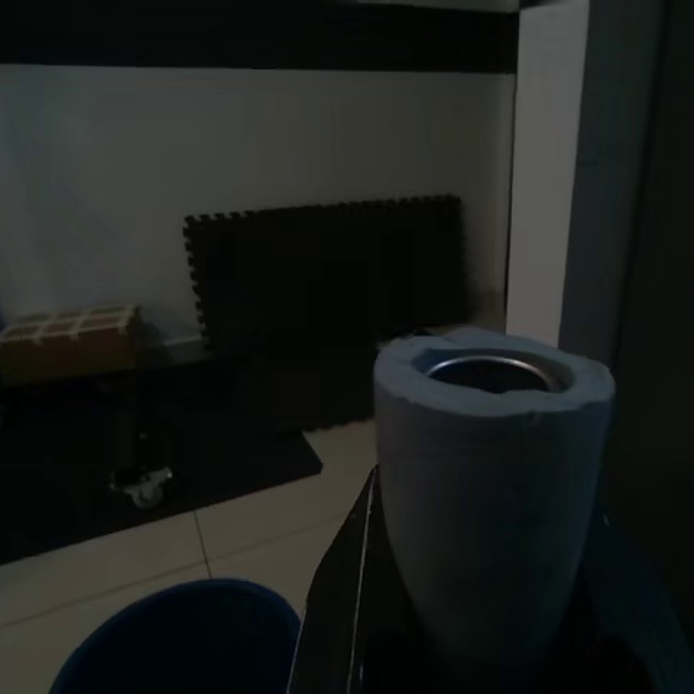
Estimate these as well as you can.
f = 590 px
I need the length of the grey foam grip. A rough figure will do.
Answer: About 40 millimeters, I think.
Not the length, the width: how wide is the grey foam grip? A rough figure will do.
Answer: About 22 millimeters, judging by the image.
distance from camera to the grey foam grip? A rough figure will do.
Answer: Roughly 57 millimeters.
